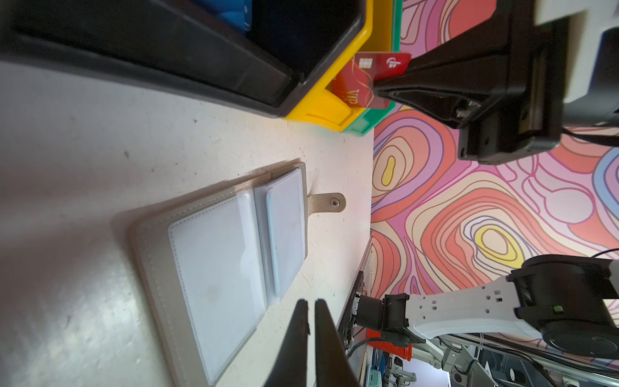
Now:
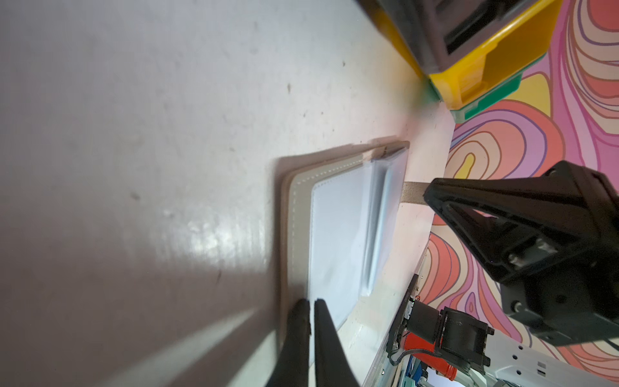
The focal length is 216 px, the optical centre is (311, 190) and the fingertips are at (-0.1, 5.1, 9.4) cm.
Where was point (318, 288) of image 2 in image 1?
[201, 308]
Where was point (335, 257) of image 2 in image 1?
[217, 278]
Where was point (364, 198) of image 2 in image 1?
[246, 221]
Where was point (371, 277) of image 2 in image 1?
[276, 286]
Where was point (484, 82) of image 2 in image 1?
[350, 108]
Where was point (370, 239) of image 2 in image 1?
[266, 253]
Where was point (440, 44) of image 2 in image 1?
[261, 103]
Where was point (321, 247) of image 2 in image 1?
[196, 273]
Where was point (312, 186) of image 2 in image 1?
[167, 227]
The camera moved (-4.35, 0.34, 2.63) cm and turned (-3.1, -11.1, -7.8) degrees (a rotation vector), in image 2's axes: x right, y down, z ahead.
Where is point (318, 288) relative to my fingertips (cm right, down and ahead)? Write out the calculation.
In image 1: (201, 308)
Lens distortion: small
Corrected for the turn = (201, 308) rotated by (3.1, 11.1, 7.8) degrees = (239, 273)
Parallax in x = 239 - 318 = -79 px
Pixels from centre = 239 - 311 = -72 px
Depth = (focal length × move right - pixels from centre × move ahead) / parallax = (216 × (-4.35) - (-72) × 2.63) / (-79) = (-939.6 - (-189.36)) / (-79) = -750.24 / (-79) = 9.5 cm
Right of the camera ≈ 0.3 cm
Down from the camera ≈ 4.0 cm
Offset = (right, down, depth) - fingertips = (0.3, 4.0, 9.5) - (-0.1, 5.1, 9.4) = (0.4, -1.1, 0.1) cm
Between the fingers? maybe
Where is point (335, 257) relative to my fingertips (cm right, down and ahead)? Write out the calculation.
In image 1: (217, 278)
Lens distortion: small
Corrected for the turn = (217, 278) rotated by (3.1, 11.1, 7.8) degrees = (255, 250)
Parallax in x = 255 - 335 = -80 px
Pixels from centre = 255 - 311 = -56 px
Depth = (focal length × move right - pixels from centre × move ahead) / parallax = (216 × (-4.35) - (-56) × 2.63) / (-80) = (-939.6 - (-147.28)) / (-80) = -792.32 / (-80) = 9.9 cm
Right of the camera ≈ 1.1 cm
Down from the camera ≈ 2.9 cm
Offset = (right, down, depth) - fingertips = (1.1, 2.9, 9.9) - (-0.1, 5.1, 9.4) = (1.2, -2.2, 0.5) cm
Between the fingers? maybe
